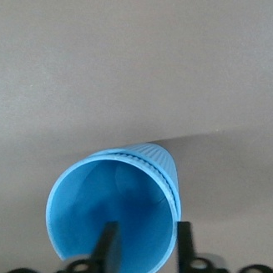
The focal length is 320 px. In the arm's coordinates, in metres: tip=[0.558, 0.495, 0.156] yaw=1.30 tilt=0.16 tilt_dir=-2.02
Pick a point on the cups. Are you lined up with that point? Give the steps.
Cups: at (112, 212)
Going straight down, the gripper lands at: (180, 170)
Gap right in the picture ~ -0.050 m
Gap up in the picture ~ -0.024 m
Picture right, in the arm's axes = (cos(yaw), sin(yaw)) = (cos(1.30), sin(1.30)) = (0.267, 0.964)
Picture up, in the arm's axes = (-sin(yaw), cos(yaw)) = (-0.964, 0.267)
Move = gap right * picture right + gap up * picture up = -0.050 * (0.267, 0.964) + (-0.024) * (-0.964, 0.267) = (0.010, -0.055) m
New position = tip + move = (0.558, 0.495) + (0.010, -0.055) = (0.568, 0.440) m
Distance to move = sqrt(0.010**2 + (-0.055)**2) = 0.056 m
Lined up (within 0.02 m)? 0.056 >= 0.02, so no
